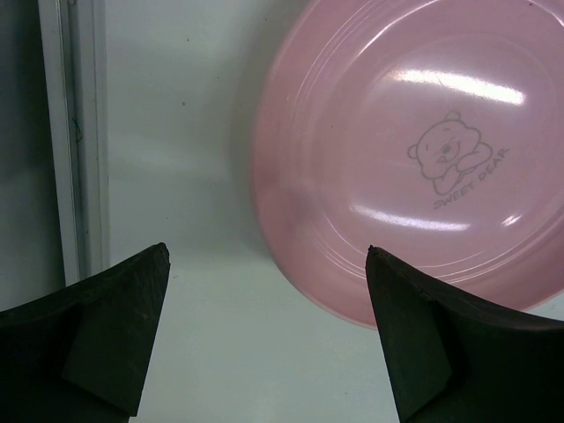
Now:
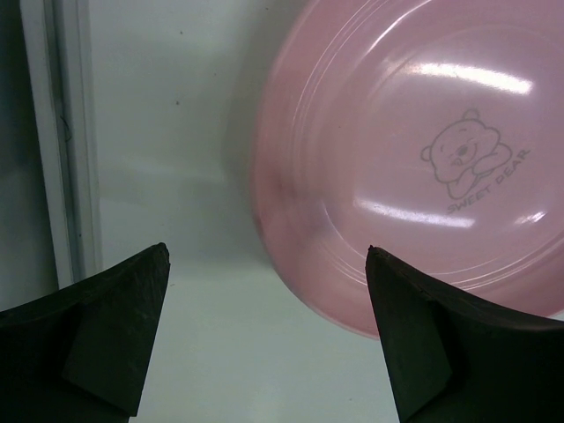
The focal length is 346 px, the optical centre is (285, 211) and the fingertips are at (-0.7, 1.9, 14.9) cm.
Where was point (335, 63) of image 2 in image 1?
[327, 68]
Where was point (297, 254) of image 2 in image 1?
[293, 244]
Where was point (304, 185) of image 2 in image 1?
[299, 180]
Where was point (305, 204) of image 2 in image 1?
[300, 198]
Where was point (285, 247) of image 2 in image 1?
[282, 237]
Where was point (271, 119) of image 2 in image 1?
[269, 118]
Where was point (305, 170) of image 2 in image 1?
[300, 166]
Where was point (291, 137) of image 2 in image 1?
[287, 136]
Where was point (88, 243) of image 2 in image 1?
[95, 240]
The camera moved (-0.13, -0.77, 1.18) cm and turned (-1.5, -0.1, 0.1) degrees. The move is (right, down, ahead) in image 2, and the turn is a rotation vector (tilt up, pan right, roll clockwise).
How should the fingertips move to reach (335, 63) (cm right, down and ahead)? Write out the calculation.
In image 1: (327, 68)
Lens distortion: small
Corrected for the turn = (327, 68) rotated by (1.5, 0.1, -0.1) degrees = (328, 57)
Parallax in x = 328 - 335 = -7 px, too small to triangulate
Depth ≈ 13.1 cm
Right of the camera = (x - centre x) · depth / focal length = (335 - 285) · 13.1 / 346 = 1.9 cm
Down from the camera = (y - centre y) · depth / focal length = (63 - 211) · 13.1 / 346 = -5.6 cm
Offset = (right, down, depth) - fingertips = (1.9, -5.6, 13.1) - (-0.7, 1.9, 14.9) = (2.6, -7.5, -1.8) cm
Is that point where the fingertips would close? no
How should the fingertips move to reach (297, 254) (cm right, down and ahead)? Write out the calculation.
In image 1: (293, 244)
Lens distortion: small
Corrected for the turn = (293, 244) rotated by (1.5, 0.1, -0.1) degrees = (294, 235)
Parallax in y = 235 - 254 = -19 px
Pixels from centre = 235 - 211 = 24 px
Depth = (focal length · move down - pixels from centre · move ahead) / parallax = (346 · (-0.77) - 24 · 1.18) / (-19) = (-266.42 - 28.32) / (-19) = -294.74 / (-19) = 15.5 cm
Right of the camera = (x - centre x) · depth / focal length = (297 - 285) · 15.5 / 346 = 0.5 cm
Down from the camera = (y - centre y) · depth / focal length = (254 - 211) · 15.5 / 346 = 1.9 cm
Offset = (right, down, depth) - fingertips = (0.5, 1.9, 15.5) - (-0.7, 1.9, 14.9) = (1.2, 0.0, 0.6) cm
Is that point where the fingertips would close? yes
